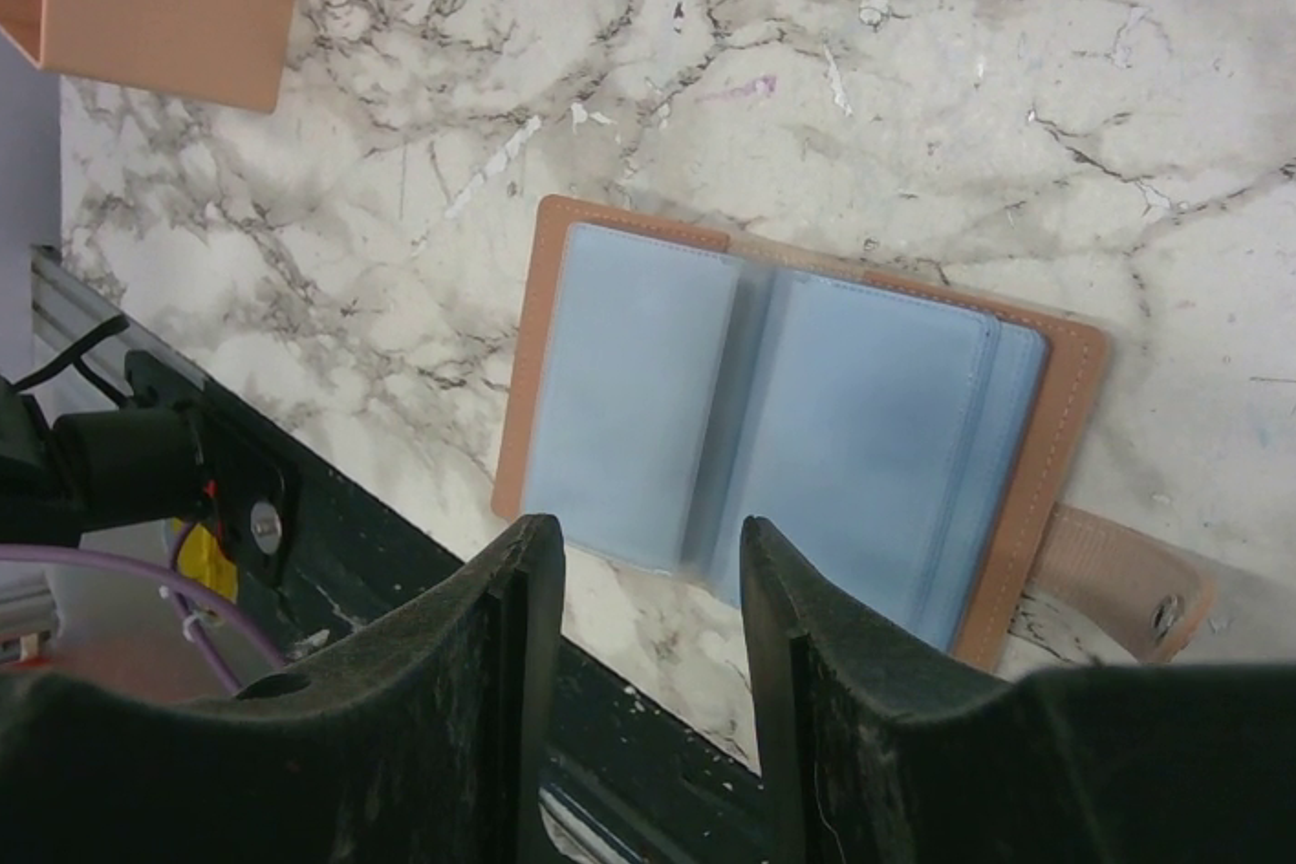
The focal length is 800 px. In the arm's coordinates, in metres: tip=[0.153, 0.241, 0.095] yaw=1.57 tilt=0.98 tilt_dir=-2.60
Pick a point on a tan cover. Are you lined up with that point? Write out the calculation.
Tan cover: pixel (1106, 570)
Going straight down, the gripper lands at: (825, 486)
Error right in the picture ≈ 0.064 m
Error up in the picture ≈ -0.014 m
Picture right, in the arm's axes = (cos(yaw), sin(yaw)) = (cos(1.57), sin(1.57)) = (0.001, 1.000)
Picture up, in the arm's axes = (-sin(yaw), cos(yaw)) = (-1.000, 0.001)
Move = error right × picture right + error up × picture up = 0.064 × (0.001, 1.000) + (-0.014) × (-1.000, 0.001) = (0.014, 0.064) m
New position = tip + move = (0.153, 0.241) + (0.014, 0.064) = (0.167, 0.305) m
Distance to move = √(0.014² + 0.064²) = 0.066 m
Lined up (within 0.02 m)? 0.066 ≥ 0.02, so no
